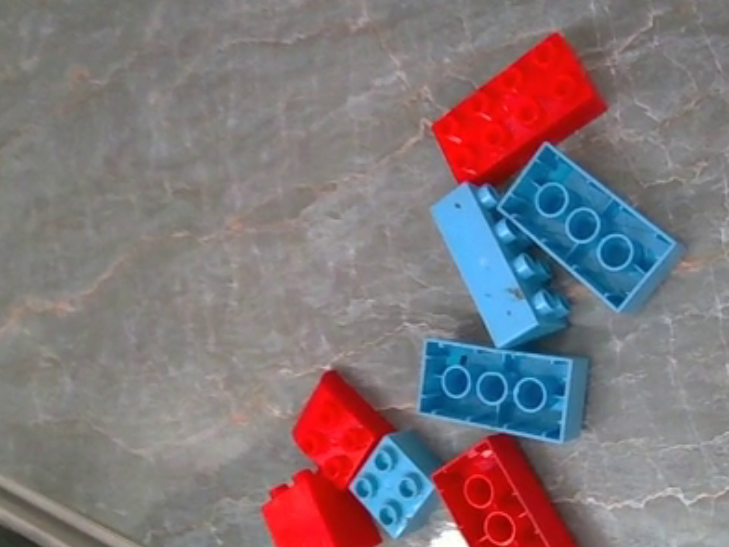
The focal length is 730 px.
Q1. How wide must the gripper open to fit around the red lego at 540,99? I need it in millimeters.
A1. 33 millimeters wide.

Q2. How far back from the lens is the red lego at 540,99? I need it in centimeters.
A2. 27.9 centimeters or so.

